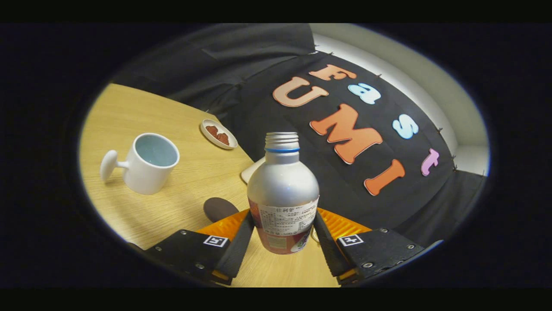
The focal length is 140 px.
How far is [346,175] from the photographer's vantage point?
0.79 metres

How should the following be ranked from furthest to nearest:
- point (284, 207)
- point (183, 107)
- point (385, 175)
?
point (385, 175)
point (183, 107)
point (284, 207)

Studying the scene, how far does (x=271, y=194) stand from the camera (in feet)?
0.34

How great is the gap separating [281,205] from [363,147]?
2.763 ft

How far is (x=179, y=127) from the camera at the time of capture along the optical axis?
14.17 inches

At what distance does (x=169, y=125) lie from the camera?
31.2cm

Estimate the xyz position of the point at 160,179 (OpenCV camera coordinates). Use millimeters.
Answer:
(-180, 31, 152)

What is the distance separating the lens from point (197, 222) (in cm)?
20.8

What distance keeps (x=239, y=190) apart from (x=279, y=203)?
0.36 meters

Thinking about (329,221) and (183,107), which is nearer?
(329,221)

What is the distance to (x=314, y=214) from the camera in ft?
0.41

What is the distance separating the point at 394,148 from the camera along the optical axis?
0.70 metres

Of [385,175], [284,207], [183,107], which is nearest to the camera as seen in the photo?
[284,207]

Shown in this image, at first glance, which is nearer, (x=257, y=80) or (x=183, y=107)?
(x=183, y=107)

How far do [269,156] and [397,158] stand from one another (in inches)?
38.17

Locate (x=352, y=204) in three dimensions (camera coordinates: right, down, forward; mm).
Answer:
(462, 315, 785)

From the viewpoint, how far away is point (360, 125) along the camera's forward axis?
0.77 m

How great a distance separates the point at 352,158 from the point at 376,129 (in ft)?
0.93

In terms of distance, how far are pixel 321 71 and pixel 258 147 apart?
0.80m

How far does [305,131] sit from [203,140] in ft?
1.94

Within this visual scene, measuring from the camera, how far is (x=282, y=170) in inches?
4.33

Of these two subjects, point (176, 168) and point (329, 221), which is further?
point (176, 168)

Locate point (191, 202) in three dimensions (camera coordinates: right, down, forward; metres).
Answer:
(-0.181, 0.097, 0.234)
